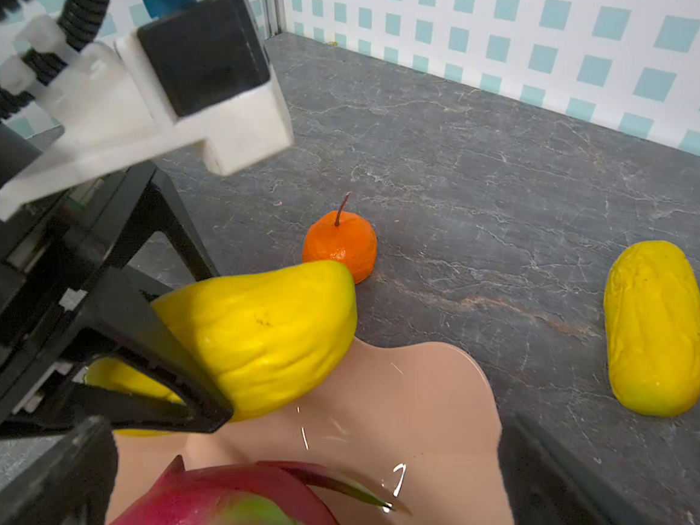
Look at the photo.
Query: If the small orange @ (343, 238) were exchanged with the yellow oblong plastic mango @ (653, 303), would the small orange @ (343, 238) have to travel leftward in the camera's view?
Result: no
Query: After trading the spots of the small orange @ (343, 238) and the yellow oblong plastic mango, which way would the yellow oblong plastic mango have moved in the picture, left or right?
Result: left
